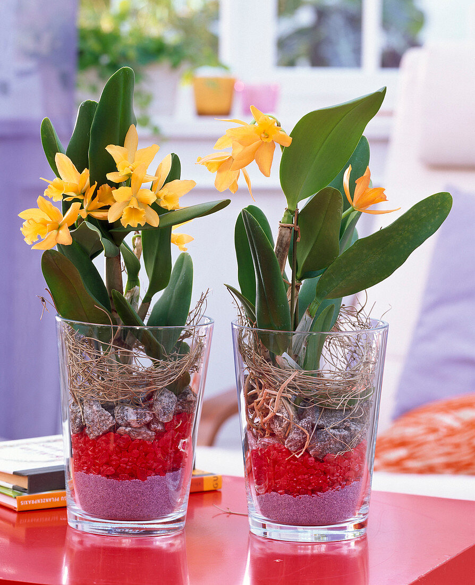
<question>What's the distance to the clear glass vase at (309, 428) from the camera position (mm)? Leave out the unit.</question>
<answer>1136</answer>
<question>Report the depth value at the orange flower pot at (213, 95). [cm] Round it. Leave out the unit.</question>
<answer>352</answer>
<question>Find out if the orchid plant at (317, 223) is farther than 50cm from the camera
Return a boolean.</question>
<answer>true</answer>
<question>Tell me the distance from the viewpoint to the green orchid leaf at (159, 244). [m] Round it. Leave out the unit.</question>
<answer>1.21</answer>
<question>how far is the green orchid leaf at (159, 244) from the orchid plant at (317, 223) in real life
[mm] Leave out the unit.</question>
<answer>175</answer>
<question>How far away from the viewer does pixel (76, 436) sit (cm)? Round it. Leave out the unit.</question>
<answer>117</answer>
